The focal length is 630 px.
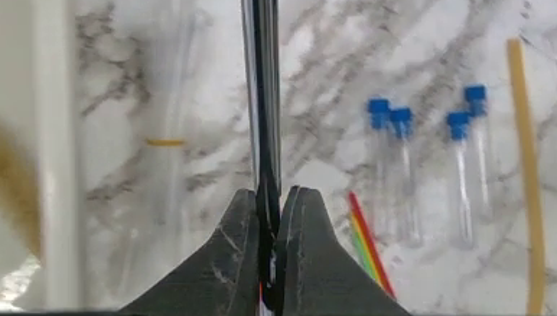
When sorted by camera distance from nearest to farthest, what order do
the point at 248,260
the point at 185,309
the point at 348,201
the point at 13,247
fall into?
1. the point at 185,309
2. the point at 248,260
3. the point at 13,247
4. the point at 348,201

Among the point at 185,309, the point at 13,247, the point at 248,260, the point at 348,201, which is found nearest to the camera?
the point at 185,309

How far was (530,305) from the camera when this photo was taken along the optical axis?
38.5cm

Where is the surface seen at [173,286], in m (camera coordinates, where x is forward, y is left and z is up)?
(0.090, 0.015, -0.018)

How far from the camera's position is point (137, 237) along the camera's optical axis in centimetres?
36.1

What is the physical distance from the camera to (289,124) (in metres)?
0.372

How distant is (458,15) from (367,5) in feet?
0.194

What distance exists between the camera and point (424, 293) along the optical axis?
0.378 m

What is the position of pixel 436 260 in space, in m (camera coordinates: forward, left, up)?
(0.379, -0.096, -0.062)

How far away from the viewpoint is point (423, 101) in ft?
1.251

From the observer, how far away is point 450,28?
0.385m

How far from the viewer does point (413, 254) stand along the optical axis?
37.8cm

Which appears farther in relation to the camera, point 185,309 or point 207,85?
point 207,85

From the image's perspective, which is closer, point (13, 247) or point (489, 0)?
point (13, 247)

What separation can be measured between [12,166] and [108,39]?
8.8 cm

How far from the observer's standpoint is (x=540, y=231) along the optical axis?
385mm

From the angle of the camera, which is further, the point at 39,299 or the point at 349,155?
the point at 349,155

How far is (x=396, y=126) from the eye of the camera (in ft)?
1.219

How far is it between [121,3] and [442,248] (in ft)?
0.789

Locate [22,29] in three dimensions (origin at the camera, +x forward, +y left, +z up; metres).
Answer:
(0.353, 0.143, 0.072)

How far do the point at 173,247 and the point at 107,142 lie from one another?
0.071 m

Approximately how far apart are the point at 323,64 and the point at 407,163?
0.260 ft

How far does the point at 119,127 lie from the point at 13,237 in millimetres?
80
